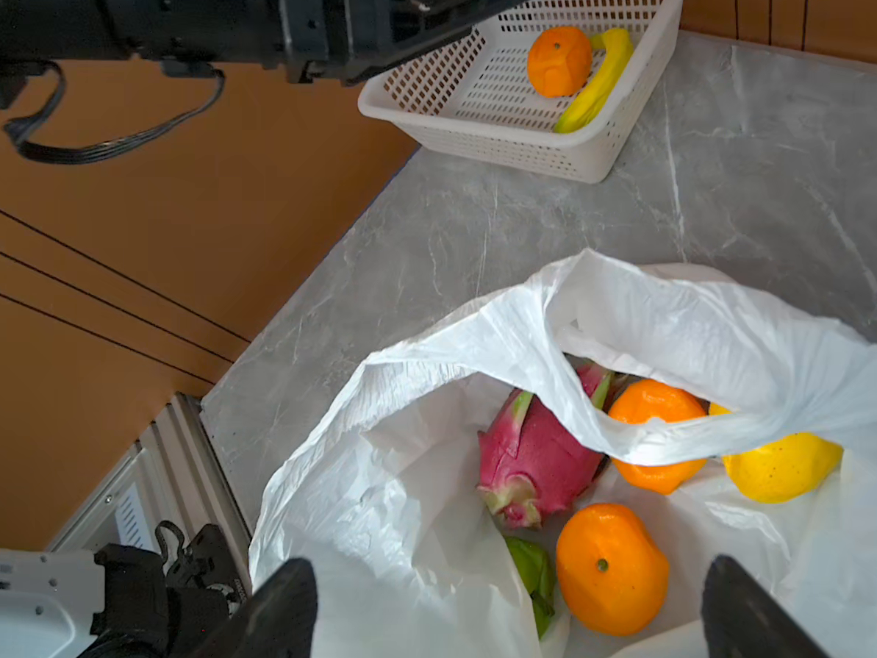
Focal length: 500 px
Operator: To keep a tool well away from the yellow fruit at (781, 470), on which side of the orange at (614, 571) should it wait, left or right in the image?
Robot: Left
Operator: If the arm picks up objects in order from the left of the image to the right, which does it grab first, the yellow fruit at (781, 470) or the dragon fruit at (536, 464)?
Robot: The dragon fruit
